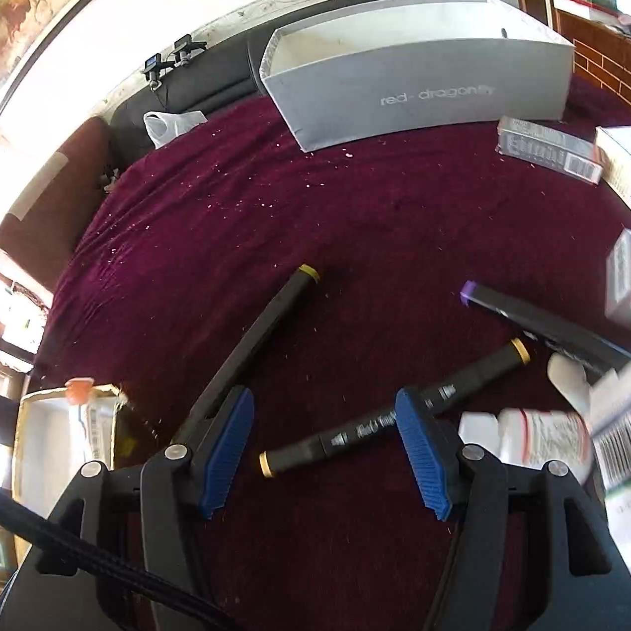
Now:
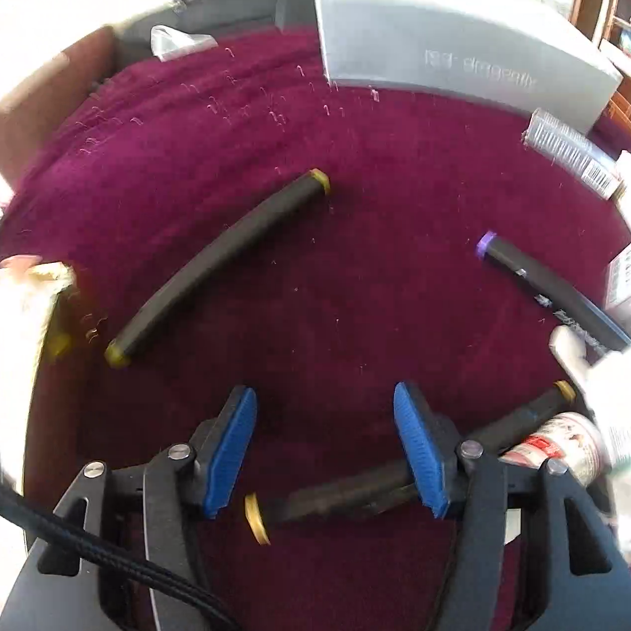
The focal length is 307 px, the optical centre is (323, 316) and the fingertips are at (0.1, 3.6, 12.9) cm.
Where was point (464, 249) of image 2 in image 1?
[450, 299]
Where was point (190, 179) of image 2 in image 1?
[207, 282]
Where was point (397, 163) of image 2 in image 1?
[378, 224]
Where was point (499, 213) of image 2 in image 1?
[482, 245]
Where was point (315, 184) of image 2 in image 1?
[307, 277]
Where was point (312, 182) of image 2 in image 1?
[304, 276]
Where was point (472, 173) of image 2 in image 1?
[451, 209]
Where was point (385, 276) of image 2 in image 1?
[381, 344]
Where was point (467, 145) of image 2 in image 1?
[442, 181]
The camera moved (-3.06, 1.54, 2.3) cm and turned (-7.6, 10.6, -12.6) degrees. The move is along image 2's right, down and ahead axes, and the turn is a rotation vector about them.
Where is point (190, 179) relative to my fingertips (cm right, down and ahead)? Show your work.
In image 1: (207, 282)
Lens distortion: too large to triangulate
Estimated depth ≈ 18.2 cm
Right of the camera ≈ -9.1 cm
Down from the camera ≈ -9.5 cm
From the fingertips = (right, down, depth) - fingertips = (-9.1, -9.5, 18.2) - (0.1, 3.6, 12.9) = (-9.2, -13.1, 5.3) cm
If I closed now, would that point be between the fingertips? no
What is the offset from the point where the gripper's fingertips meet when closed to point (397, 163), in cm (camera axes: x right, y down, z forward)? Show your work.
In image 1: (378, 224)
Lens distortion: too large to triangulate
Estimated depth ≈ 17.5 cm
Right of the camera ≈ 4.8 cm
Down from the camera ≈ -9.8 cm
From the fingertips = (right, down, depth) - fingertips = (4.8, -9.8, 17.5) - (0.1, 3.6, 12.9) = (4.7, -13.4, 4.6) cm
If I closed now, would that point be between the fingertips? no
